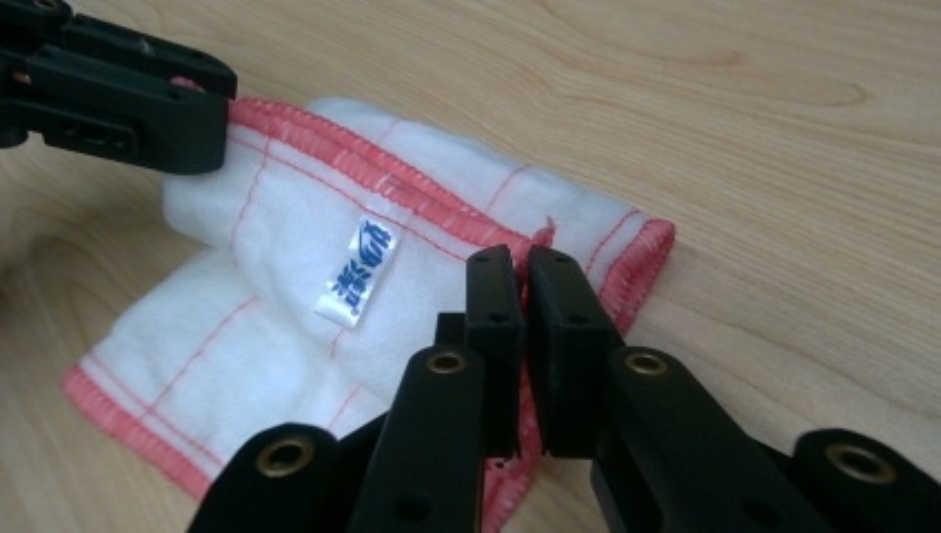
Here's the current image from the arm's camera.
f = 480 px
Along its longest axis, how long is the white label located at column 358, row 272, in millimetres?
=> 28 mm
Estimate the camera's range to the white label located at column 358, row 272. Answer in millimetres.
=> 127 mm
